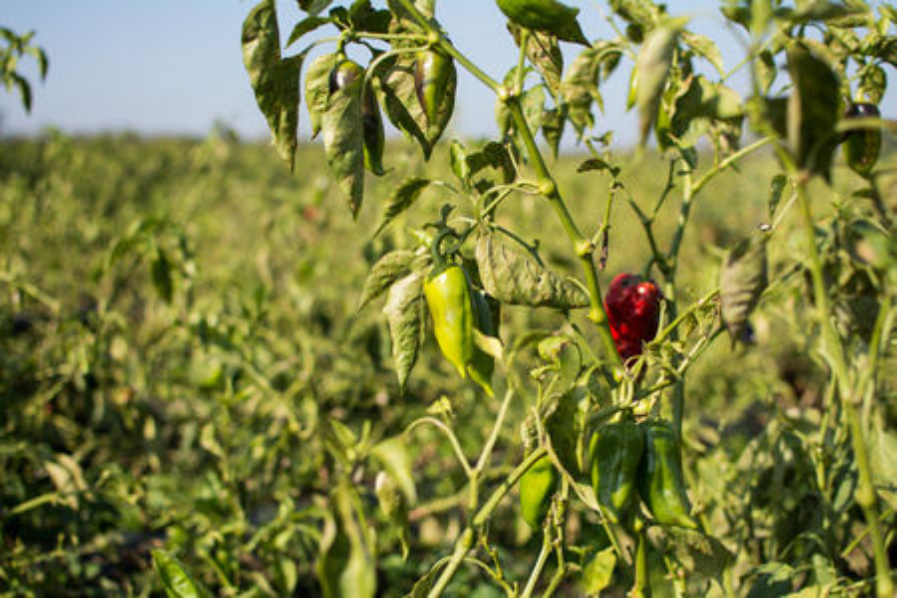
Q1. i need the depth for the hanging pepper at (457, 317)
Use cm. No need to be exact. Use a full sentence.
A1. Seen from the camera, the hanging pepper at (457, 317) lies at a depth of 63 cm.

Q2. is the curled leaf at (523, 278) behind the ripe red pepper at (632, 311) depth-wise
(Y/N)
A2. N

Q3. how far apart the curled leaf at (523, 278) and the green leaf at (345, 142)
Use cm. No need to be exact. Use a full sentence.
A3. The curled leaf at (523, 278) and the green leaf at (345, 142) are 15 cm apart.

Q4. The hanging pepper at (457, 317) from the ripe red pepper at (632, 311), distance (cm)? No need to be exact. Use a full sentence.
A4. Measured point to point, the hanging pepper at (457, 317) and the ripe red pepper at (632, 311) are 22 cm apart.

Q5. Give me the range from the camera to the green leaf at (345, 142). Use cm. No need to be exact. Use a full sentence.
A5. The distance between the lens and the green leaf at (345, 142) is 64 cm.

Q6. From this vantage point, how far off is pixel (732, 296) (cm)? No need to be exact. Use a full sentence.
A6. The depth of pixel (732, 296) is 60 cm.

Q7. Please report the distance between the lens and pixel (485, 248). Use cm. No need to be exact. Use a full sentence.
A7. Measured from the camera, pixel (485, 248) is 64 cm away.

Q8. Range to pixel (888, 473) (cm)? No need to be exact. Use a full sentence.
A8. Measured from the camera, pixel (888, 473) is 82 cm away.

